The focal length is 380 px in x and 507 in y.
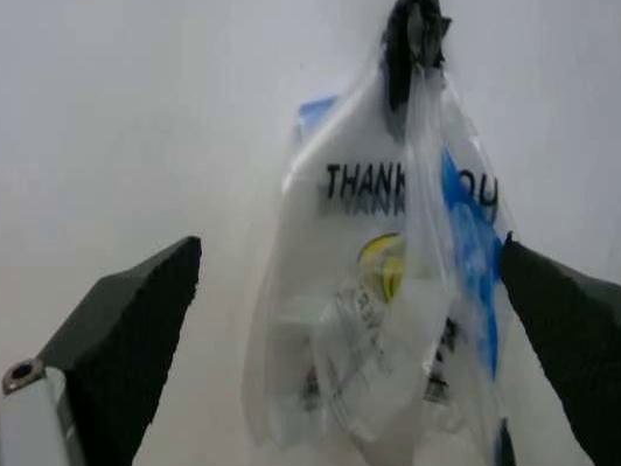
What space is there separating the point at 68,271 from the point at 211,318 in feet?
0.552

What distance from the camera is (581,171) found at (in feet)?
1.779

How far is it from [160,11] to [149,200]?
153mm

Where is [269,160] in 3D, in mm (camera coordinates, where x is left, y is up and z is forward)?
(48, 65, 457)

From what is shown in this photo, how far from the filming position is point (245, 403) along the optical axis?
0.518 metres

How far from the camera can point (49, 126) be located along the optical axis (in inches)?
16.01

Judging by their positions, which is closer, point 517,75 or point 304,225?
point 304,225

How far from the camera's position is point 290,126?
0.453m

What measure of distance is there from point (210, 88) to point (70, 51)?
0.141 m

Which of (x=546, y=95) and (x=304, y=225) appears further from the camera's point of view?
(x=546, y=95)

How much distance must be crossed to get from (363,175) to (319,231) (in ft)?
0.236

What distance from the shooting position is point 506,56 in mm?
483

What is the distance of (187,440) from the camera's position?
1.690ft

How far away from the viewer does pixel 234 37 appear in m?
0.421

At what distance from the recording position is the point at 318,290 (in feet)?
1.477

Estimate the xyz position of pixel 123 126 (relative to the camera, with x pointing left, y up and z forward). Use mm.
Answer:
(204, 87, 420)

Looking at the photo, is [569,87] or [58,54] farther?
[569,87]

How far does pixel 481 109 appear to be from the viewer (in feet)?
1.615

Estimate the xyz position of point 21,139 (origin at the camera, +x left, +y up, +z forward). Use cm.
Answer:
(30.4, 7.3, 40.5)

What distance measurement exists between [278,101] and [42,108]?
0.248 m

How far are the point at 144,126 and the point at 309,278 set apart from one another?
224mm
